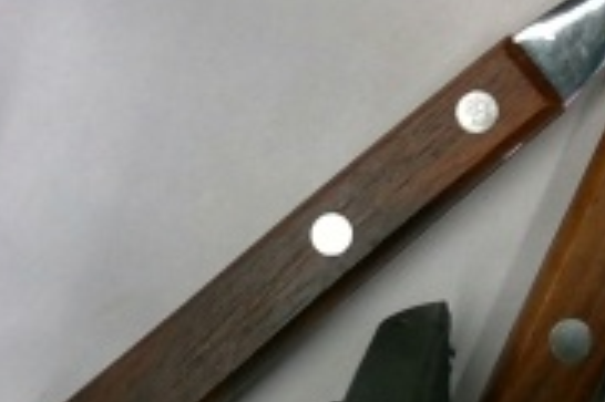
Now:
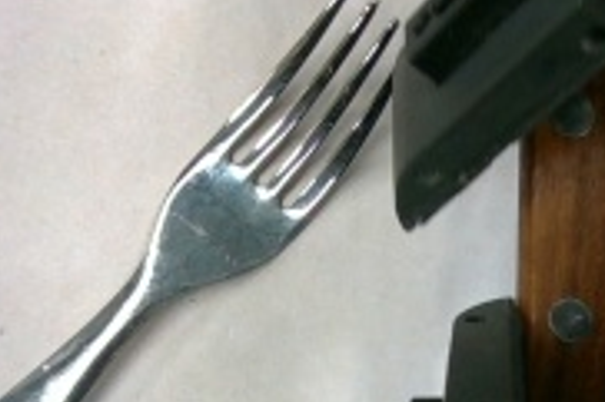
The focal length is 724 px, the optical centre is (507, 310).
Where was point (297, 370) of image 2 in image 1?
out of view
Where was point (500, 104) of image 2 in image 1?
moved
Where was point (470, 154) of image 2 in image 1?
moved
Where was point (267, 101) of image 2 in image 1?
out of view
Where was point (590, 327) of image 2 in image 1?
moved
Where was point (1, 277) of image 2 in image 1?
out of view
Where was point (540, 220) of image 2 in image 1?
moved
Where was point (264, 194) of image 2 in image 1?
out of view
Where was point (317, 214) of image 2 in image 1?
out of view
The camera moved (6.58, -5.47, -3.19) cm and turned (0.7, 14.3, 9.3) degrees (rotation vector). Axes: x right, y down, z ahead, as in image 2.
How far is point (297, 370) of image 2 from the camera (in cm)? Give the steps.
In image 1: out of view, so can't triangulate
Depth ~ 14.7 cm
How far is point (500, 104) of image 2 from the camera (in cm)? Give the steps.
In image 1: it moved, so can't triangulate
Depth ~ 8.3 cm
